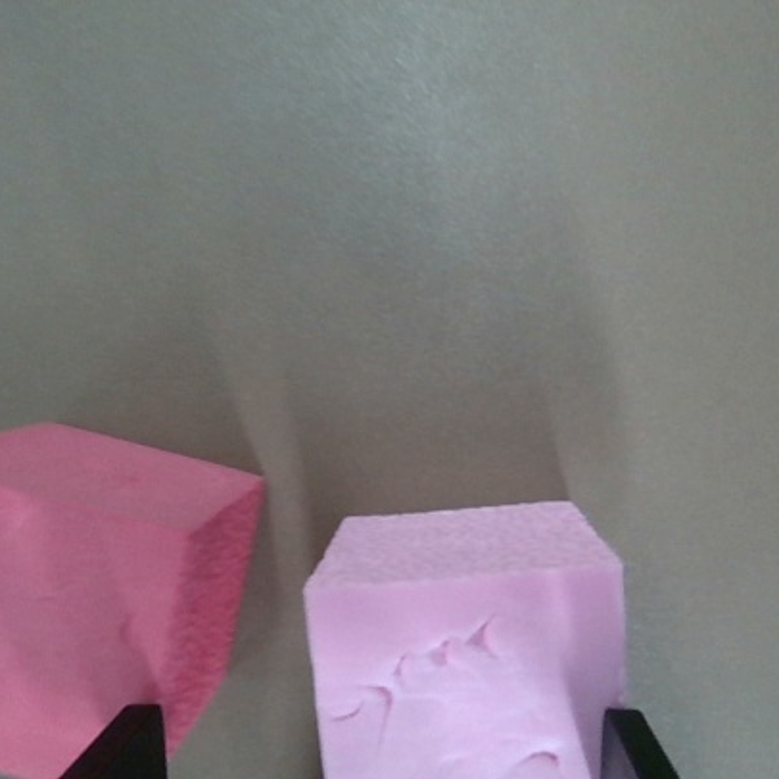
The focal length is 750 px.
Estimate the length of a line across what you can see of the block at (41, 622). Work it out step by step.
Real span ≈ 8.0 cm
Opposite edges: (10, 774), (82, 430)
Span in pixels = sqrt((82 - 10)^2 + (774 - 430)^2) = 351 px
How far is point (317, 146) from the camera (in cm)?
18.2
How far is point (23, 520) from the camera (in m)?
0.138
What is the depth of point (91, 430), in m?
0.195
